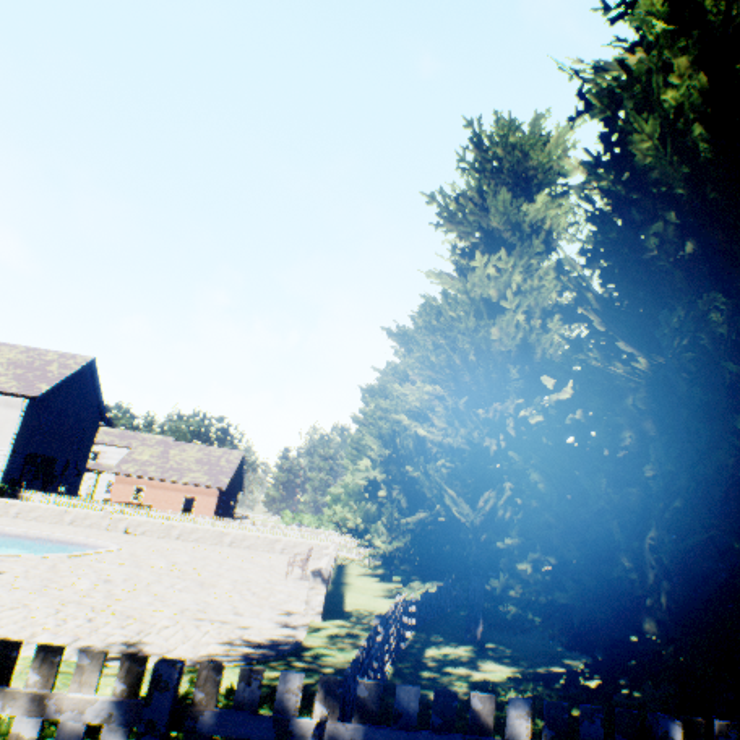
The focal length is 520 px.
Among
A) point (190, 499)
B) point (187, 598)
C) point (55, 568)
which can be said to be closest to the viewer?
point (187, 598)

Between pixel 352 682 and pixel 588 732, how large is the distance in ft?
5.93

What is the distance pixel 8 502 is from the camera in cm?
2633

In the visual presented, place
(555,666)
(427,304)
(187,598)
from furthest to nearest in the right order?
1. (427,304)
2. (187,598)
3. (555,666)

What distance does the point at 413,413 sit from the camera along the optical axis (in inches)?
708

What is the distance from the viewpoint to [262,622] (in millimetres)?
10444

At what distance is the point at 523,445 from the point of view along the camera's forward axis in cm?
610

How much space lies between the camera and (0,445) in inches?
1394

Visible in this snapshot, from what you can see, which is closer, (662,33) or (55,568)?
(662,33)

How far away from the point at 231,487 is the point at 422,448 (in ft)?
170

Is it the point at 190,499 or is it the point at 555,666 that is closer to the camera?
the point at 555,666

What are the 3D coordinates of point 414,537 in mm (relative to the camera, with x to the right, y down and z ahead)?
(1025, 3680, 11277)

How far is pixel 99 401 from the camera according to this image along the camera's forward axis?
44.8 metres

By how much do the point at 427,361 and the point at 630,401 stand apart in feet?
23.1

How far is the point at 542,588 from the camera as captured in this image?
517 centimetres

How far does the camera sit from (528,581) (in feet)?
17.5

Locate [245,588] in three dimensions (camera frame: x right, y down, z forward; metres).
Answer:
(-3.28, 5.92, 14.36)

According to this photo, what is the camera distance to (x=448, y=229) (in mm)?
13447

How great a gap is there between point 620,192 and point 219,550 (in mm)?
22481

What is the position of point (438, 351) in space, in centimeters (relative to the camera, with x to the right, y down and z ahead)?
(169, -44, 1226)

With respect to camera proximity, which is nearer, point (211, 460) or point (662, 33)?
point (662, 33)

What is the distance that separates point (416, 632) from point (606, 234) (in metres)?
9.64

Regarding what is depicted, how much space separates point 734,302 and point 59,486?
46.6m
